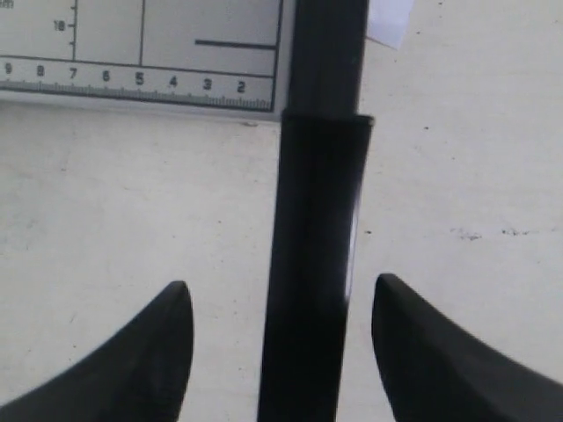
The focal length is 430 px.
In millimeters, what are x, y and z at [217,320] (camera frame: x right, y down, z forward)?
(-25, 51, 173)

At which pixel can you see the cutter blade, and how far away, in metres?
(319, 176), 0.091 metres

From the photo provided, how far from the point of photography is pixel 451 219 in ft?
0.533

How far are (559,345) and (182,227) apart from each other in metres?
0.150

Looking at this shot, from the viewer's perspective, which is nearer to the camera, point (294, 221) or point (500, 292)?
point (294, 221)

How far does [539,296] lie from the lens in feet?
0.534

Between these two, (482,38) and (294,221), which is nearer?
(294,221)

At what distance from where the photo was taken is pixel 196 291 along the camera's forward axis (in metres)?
0.173

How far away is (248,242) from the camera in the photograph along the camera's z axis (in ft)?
0.555

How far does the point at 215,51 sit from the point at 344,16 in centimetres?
4.7

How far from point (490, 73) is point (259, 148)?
3.42 inches

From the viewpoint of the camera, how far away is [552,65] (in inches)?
6.06

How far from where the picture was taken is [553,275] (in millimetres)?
162

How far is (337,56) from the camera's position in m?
0.093

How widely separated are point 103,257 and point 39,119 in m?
0.059

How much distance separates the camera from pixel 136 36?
127 millimetres

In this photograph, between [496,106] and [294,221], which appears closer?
[294,221]

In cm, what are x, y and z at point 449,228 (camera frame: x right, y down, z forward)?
(6.3, 1.3, 16.3)
